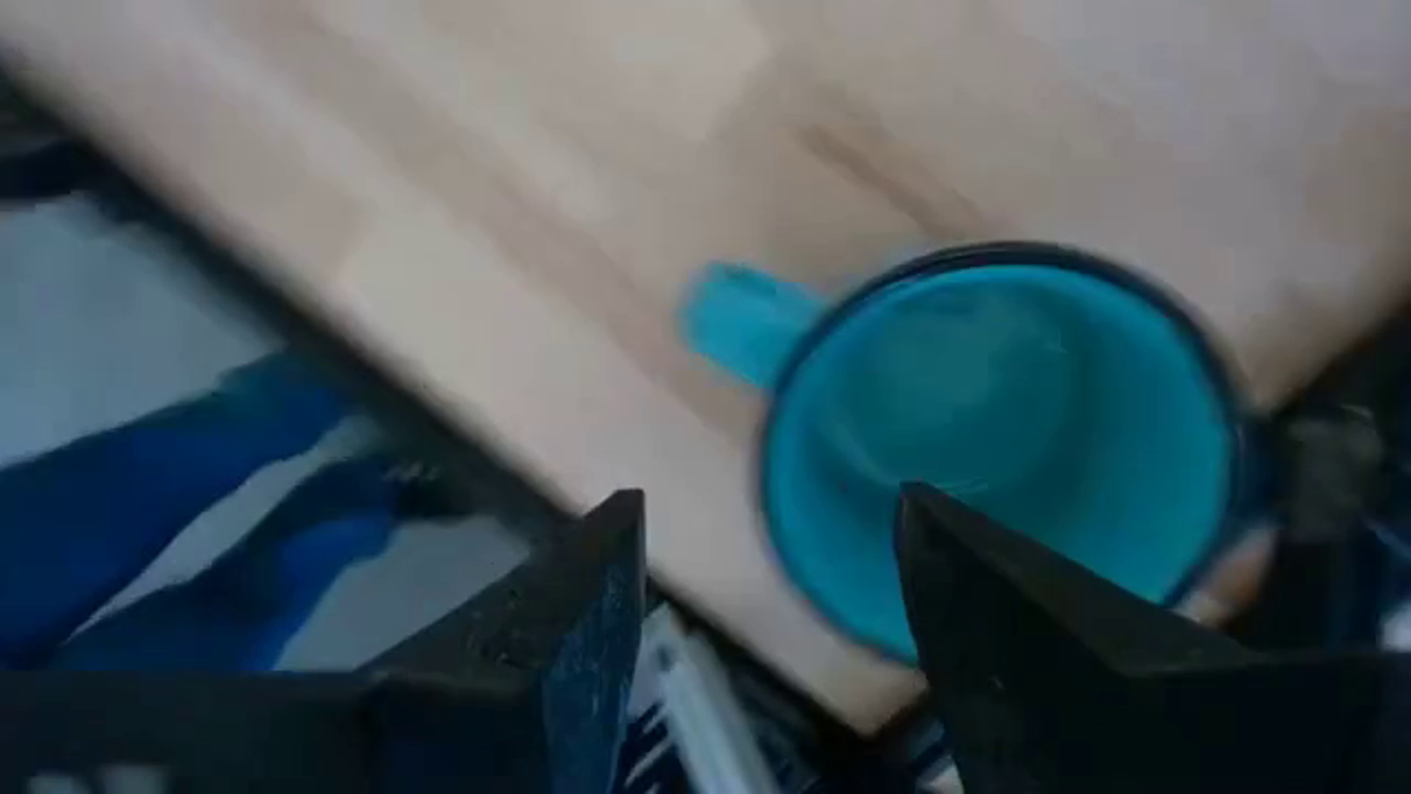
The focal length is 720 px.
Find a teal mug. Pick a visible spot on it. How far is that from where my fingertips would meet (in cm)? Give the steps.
Where the fingertips would meet: pixel (775, 522), depth ≈ 10.9 cm
Teal mug: pixel (1004, 444), depth ≈ 25.2 cm
Ahead = object depth - fingertip depth = 25.2 - 10.9 = 14.3 cm
Right of the fingertips ≈ 9.5 cm
Down from the fingertips ≈ -0.3 cm
Distance = √(ahead² + right² + down²) = √(14.3² + 9.5² + (-0.3)²) = 17.2 cm
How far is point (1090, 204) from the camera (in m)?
0.234
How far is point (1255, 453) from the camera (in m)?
0.238
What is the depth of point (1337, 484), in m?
0.204
